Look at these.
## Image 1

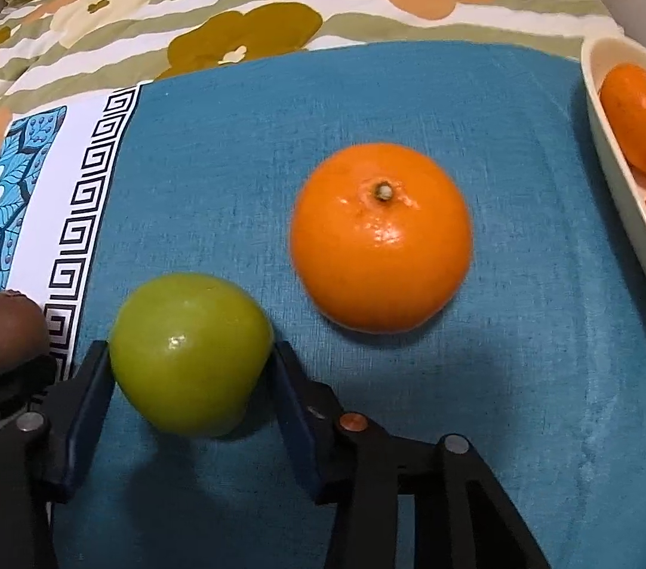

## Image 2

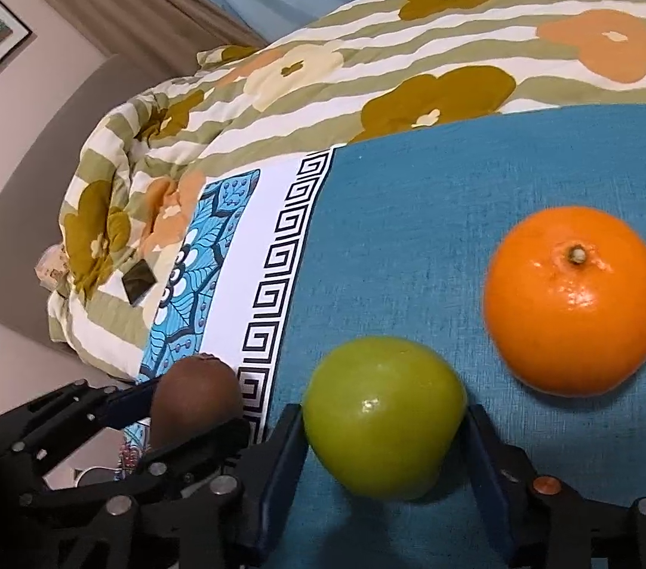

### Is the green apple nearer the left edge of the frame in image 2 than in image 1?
no

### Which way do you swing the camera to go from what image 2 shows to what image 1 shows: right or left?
right

